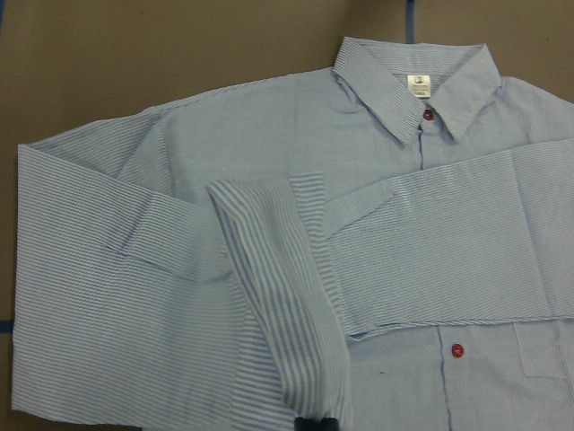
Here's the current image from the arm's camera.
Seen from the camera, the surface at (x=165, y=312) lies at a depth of 0.342 meters.
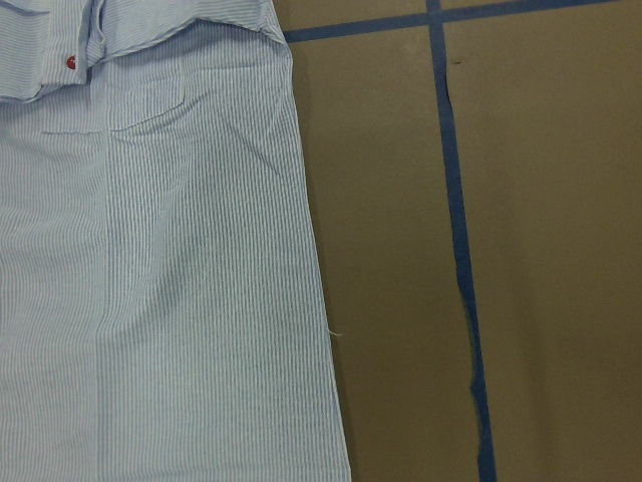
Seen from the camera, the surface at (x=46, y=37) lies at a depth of 0.365 meters.
